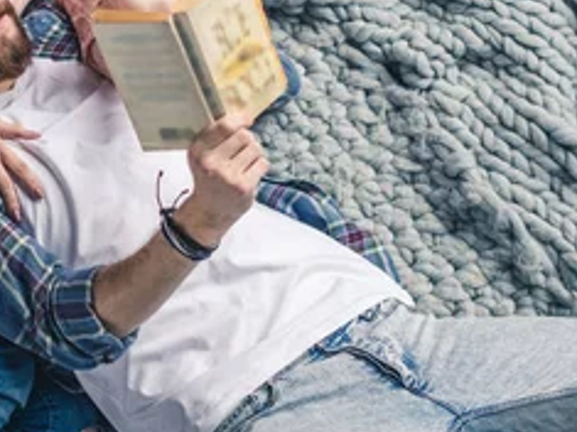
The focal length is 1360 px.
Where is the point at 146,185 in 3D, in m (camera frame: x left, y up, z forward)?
(0.18, 0.04, 1.74)

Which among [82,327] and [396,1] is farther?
[396,1]

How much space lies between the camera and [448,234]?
1998 mm

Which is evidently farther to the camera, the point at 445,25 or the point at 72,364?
the point at 445,25

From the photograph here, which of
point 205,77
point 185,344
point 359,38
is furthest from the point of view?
point 359,38

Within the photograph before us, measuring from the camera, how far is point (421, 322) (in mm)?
1848

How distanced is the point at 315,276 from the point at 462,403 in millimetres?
249

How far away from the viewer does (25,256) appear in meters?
1.66

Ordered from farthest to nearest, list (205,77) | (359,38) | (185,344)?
(359,38)
(185,344)
(205,77)

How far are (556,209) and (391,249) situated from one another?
237mm

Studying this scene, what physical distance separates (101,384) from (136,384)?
0.20ft

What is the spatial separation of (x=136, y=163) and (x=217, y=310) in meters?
0.22

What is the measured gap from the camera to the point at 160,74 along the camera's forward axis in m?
1.43

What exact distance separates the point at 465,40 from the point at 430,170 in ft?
0.65

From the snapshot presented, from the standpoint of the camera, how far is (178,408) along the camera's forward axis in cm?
168

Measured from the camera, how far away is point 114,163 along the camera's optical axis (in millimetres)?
1744

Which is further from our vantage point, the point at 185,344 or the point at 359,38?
the point at 359,38

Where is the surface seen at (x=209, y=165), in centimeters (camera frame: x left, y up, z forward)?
(8, 5, 144)

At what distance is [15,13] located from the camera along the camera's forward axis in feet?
5.91

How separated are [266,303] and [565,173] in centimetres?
53

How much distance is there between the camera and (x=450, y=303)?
1.95 meters

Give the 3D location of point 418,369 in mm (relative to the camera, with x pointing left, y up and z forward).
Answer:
(-167, -199, 1802)

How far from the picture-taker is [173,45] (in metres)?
1.39
